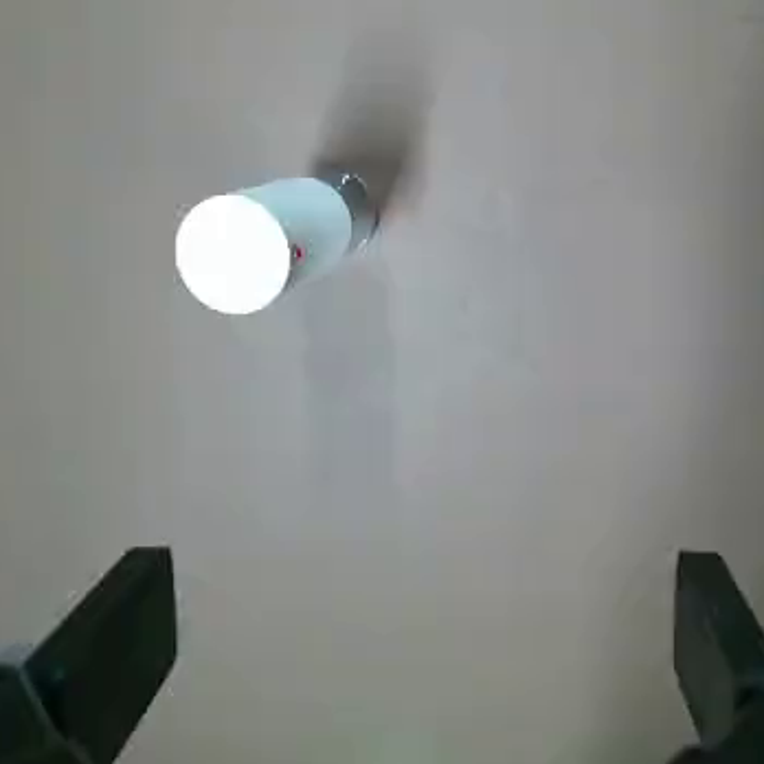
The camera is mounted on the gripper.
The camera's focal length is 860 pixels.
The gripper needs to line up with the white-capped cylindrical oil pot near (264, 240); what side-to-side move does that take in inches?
3.9 inches to the left or so.

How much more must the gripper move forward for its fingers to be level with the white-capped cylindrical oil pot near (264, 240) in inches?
About 10.4 inches along the axis.

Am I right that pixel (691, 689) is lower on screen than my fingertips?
Yes.

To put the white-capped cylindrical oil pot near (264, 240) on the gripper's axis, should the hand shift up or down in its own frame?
The gripper should go up.

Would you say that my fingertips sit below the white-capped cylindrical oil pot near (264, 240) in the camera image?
Yes.

